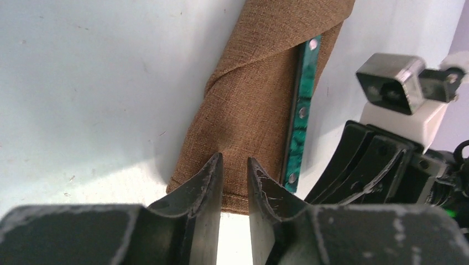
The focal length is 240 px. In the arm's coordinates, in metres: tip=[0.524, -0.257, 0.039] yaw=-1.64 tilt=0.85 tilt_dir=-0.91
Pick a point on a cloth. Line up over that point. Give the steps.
Cloth: pixel (238, 128)
Spot straight below the gripper: (225, 157)
Error right in the image ≈ 0.010 m
Error up in the image ≈ 0.018 m
Image right, in the arm's axes = (cos(yaw), sin(yaw)) = (cos(-1.64), sin(-1.64)) = (-0.069, -0.998)
Image up, in the arm's axes = (-sin(yaw), cos(yaw)) = (0.998, -0.069)
Move = error right × image right + error up × image up = 0.010 × (-0.069, -0.998) + 0.018 × (0.998, -0.069) = (0.017, -0.011) m
New position = tip + move = (0.524, -0.257) + (0.017, -0.011) = (0.541, -0.268) m
Length of the move = √(0.017² + (-0.011)²) = 0.02025 m
Lined up to begin with (within 0.02 m)? 0.02025 ≥ 0.02, so no
